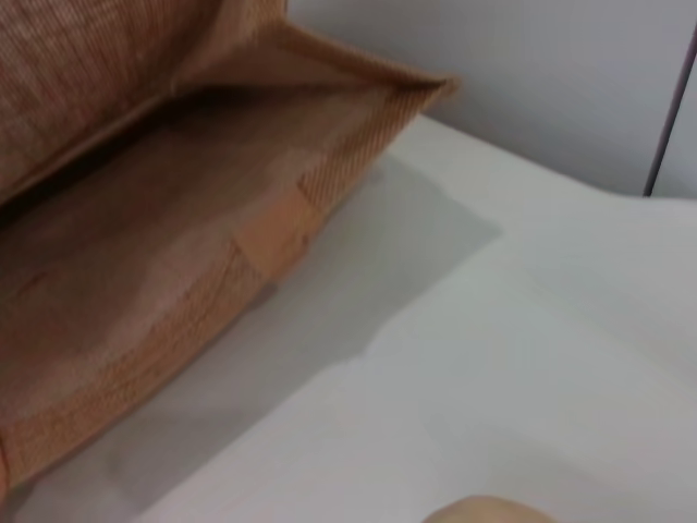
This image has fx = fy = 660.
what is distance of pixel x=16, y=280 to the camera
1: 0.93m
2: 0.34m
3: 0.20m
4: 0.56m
2: 0.34m

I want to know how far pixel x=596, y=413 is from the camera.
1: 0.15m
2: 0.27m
2: 0.27m

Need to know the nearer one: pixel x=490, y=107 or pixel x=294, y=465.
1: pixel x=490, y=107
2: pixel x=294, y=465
2: pixel x=294, y=465

